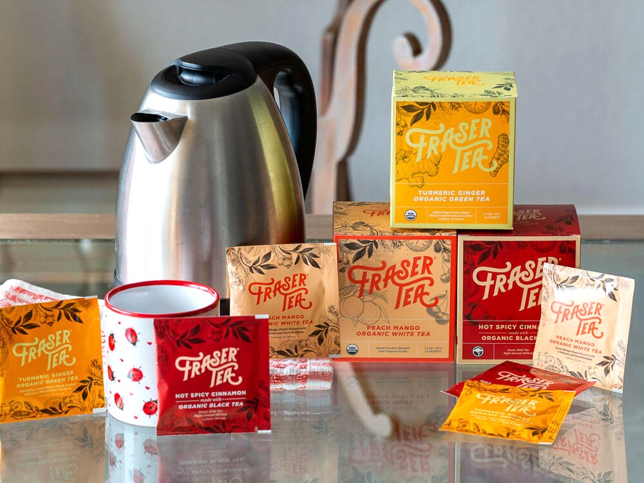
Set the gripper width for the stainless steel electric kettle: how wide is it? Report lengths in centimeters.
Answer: roughly 19.9 centimetres
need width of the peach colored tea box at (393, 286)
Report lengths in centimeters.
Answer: roughly 9.2 centimetres
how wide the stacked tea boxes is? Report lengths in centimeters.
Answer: roughly 18.3 centimetres
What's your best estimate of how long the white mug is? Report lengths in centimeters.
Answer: roughly 9.7 centimetres
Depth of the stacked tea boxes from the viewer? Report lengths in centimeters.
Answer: roughly 86.2 centimetres
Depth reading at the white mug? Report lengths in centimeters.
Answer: roughly 76.3 centimetres
